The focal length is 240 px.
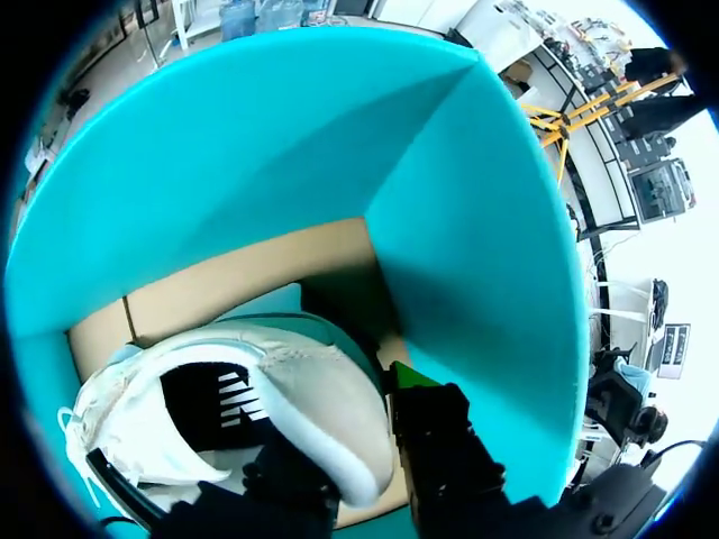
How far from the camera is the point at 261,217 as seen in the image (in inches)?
4.25

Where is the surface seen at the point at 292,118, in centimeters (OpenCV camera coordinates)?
(-2.3, -4.3, 5.1)

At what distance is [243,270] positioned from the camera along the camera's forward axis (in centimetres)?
14.0

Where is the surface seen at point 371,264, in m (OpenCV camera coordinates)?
(-0.003, -0.009, 0.167)

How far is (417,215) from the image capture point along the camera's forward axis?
0.338 ft

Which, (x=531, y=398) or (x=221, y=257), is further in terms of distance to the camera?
(x=221, y=257)

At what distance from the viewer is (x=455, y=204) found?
0.078 m

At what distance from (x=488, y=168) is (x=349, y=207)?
9.7cm

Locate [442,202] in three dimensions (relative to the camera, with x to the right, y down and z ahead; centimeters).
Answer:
(2.5, -2.8, 8.5)

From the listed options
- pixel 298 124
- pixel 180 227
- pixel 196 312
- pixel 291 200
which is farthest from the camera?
pixel 196 312

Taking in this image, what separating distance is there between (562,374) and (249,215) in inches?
5.56

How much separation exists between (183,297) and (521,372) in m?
0.198

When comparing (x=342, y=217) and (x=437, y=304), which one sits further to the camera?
(x=342, y=217)

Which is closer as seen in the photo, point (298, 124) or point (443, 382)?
point (298, 124)

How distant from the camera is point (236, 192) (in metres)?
0.076

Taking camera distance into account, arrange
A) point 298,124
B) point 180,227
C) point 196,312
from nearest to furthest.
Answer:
point 298,124
point 180,227
point 196,312

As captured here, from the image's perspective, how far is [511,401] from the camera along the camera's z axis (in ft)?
0.251

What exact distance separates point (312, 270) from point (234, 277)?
2.18 inches

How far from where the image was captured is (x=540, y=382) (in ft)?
0.197

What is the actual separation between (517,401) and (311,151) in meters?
0.122

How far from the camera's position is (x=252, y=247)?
143 mm

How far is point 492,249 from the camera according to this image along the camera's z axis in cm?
6.9

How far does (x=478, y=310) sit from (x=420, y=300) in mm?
46
